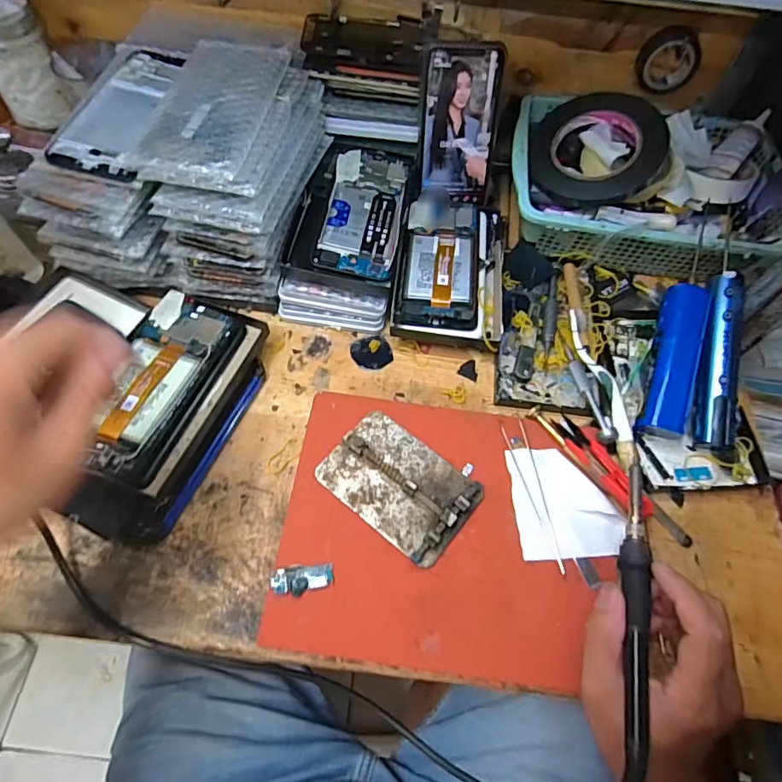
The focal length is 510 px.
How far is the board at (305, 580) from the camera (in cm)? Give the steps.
Edge pixels: (269, 582), (333, 579)
True span across the view ≈ 4.8 cm
Span in pixels = √((333 − 269)² + (582 − 579)²) = 64 px
Distance = focal length × true span / span in pixels = 510 × 4.8 / 64 = 38.2 cm
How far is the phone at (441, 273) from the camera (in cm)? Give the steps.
Edge pixels: (429, 189), (414, 332)
True span across the view ≈ 13.9 cm
Span in pixels = √((429 − 414)² + (332 − 189)²) = 144 px
Distance = focal length × true span / span in pixels = 510 × 13.9 / 144 = 49.2 cm
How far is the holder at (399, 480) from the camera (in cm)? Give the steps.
Edge pixels: (342, 437), (458, 532)
True span across the view ≈ 12.1 cm
Span in pixels = √((458 − 342)² + (532 − 437)²) = 150 px
Distance = focal length × true span / span in pixels = 510 × 12.1 / 150 = 41.1 cm
